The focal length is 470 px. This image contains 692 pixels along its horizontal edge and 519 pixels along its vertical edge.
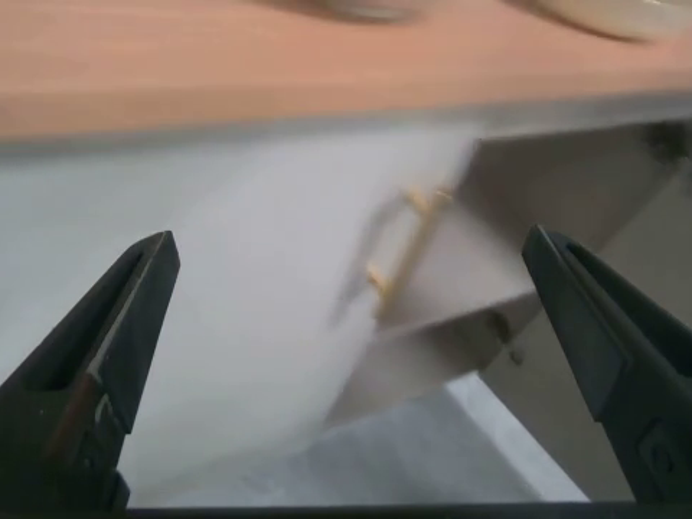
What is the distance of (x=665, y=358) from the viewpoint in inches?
3.53

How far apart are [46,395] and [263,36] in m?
0.146

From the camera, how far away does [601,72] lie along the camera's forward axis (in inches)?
9.99

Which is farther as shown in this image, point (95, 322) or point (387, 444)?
point (387, 444)

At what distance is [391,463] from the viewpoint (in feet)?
2.824

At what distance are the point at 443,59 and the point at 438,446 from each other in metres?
0.847

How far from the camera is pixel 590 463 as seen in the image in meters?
0.764

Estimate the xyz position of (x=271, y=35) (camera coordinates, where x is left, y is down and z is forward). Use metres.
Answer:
(0.028, -0.085, 0.175)

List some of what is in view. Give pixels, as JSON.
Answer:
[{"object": "gold handle", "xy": [413, 254]}]

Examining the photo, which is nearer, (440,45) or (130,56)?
(130,56)

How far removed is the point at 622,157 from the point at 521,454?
63.7 cm

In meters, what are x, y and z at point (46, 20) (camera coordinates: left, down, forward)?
(0.093, -0.075, 0.140)

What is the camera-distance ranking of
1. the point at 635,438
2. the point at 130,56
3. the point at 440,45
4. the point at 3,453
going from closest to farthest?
the point at 3,453 < the point at 635,438 < the point at 130,56 < the point at 440,45

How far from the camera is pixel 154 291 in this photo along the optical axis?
10.9 cm

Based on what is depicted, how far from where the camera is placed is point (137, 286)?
97 millimetres

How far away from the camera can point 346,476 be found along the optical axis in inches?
32.32

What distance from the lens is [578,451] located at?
2.531 ft

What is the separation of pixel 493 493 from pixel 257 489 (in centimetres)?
45.7
